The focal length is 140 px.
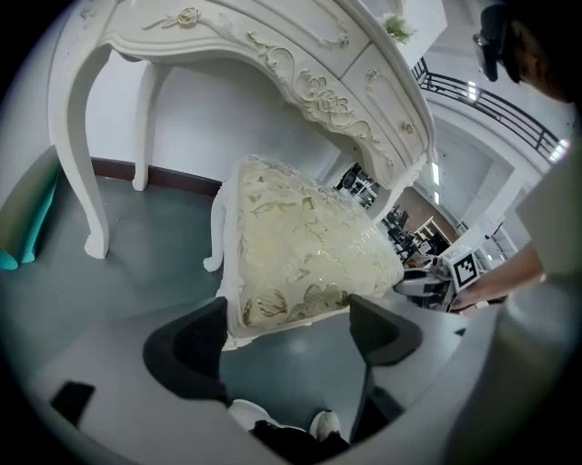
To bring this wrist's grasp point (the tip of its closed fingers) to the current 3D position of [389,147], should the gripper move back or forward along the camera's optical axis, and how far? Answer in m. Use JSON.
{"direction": "forward", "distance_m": 0.154}

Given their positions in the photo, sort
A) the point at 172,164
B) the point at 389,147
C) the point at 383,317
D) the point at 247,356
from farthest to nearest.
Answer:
the point at 172,164
the point at 247,356
the point at 389,147
the point at 383,317

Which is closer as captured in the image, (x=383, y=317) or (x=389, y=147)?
(x=383, y=317)

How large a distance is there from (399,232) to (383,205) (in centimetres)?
309.4

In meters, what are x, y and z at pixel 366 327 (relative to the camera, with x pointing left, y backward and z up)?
(-0.043, -0.061, -0.052)

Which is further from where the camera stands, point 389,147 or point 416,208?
point 416,208

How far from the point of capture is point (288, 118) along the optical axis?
1.631 feet

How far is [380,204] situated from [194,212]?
2.662 feet

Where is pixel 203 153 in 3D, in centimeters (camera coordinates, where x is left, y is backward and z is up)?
(38.1, -51.0, 35.7)

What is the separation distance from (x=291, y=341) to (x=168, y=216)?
2.312 feet

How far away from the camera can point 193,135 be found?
0.437 meters

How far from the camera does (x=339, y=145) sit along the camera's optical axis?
1.854 feet

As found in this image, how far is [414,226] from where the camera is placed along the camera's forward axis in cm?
453.9

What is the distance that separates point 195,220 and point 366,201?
5734 millimetres

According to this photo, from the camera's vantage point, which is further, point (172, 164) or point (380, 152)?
point (172, 164)

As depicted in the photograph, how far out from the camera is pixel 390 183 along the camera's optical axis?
0.353m

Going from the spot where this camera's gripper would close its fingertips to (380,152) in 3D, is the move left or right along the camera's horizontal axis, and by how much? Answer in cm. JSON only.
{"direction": "right", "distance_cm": 21.6}

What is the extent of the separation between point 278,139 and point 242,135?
16.4cm

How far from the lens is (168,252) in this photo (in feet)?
1.344

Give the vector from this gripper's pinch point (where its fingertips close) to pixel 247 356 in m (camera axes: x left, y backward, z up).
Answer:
(0.130, -0.213, -0.322)

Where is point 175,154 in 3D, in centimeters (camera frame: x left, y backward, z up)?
(50.6, -46.4, 34.9)

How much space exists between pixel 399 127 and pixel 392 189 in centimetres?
24.0

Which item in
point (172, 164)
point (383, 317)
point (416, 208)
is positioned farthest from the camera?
point (416, 208)

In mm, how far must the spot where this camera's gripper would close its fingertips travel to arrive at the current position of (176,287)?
464

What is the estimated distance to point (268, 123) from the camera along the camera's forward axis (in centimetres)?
49.8

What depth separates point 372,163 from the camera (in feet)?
0.994

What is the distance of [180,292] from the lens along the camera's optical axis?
35.5 cm
